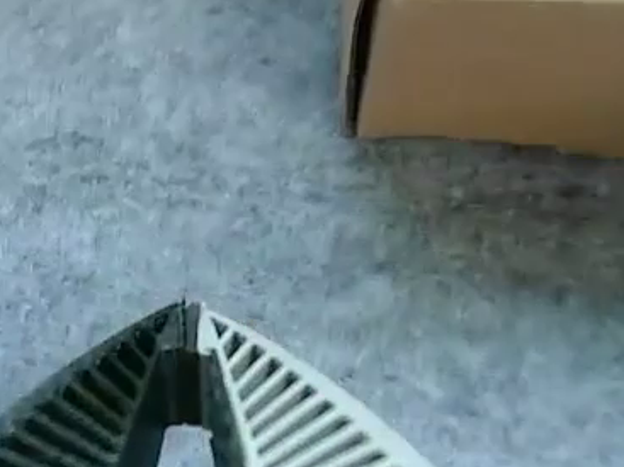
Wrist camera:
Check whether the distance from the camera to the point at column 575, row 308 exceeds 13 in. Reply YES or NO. NO.
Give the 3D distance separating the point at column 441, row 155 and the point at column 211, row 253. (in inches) 2.3 in.
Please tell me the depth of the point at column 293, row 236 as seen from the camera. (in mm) 173 mm.
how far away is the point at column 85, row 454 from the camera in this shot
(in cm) 9.2 cm.
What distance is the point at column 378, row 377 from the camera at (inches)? 6.5 in.
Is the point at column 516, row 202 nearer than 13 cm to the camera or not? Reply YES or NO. NO.
